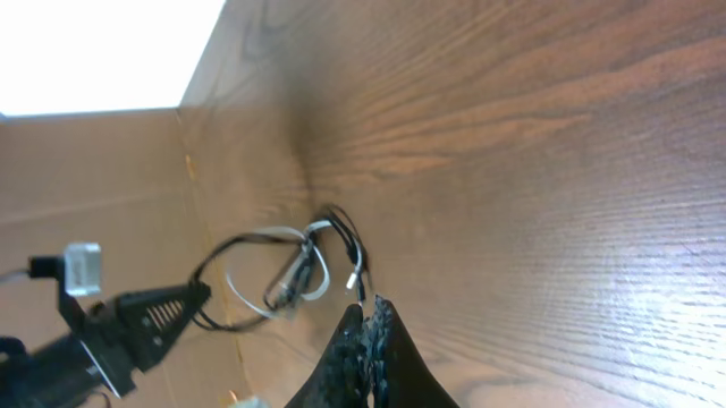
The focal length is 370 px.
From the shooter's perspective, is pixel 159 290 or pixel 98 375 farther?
pixel 159 290

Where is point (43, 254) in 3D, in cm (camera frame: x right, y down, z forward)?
(-69.1, 11.4, 79.7)

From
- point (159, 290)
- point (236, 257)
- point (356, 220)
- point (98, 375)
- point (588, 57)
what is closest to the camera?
point (588, 57)

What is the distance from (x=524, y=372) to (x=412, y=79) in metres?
0.251

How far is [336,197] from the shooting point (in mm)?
445

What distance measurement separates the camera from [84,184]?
33.81 inches

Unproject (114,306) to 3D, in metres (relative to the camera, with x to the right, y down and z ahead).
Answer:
(-0.222, 0.094, 0.329)

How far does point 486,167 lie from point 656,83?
4.35 inches

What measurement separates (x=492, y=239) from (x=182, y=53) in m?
0.707

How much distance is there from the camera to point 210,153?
82.3cm

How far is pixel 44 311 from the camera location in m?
0.785

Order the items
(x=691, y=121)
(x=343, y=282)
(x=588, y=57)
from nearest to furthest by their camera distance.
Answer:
(x=691, y=121) → (x=588, y=57) → (x=343, y=282)

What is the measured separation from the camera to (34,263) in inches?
12.46

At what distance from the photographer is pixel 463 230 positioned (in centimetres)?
30.2

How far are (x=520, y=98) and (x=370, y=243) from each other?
223 millimetres

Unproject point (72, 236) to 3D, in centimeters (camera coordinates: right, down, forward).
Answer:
(-65.5, 7.7, 83.0)

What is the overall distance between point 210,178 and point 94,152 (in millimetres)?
296

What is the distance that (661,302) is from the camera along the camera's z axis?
0.662 feet

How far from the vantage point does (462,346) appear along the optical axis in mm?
330

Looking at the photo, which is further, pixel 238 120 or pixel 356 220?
pixel 238 120

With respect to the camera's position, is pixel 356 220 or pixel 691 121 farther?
pixel 356 220

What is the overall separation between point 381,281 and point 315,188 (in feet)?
0.497

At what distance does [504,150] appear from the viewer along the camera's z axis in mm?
258
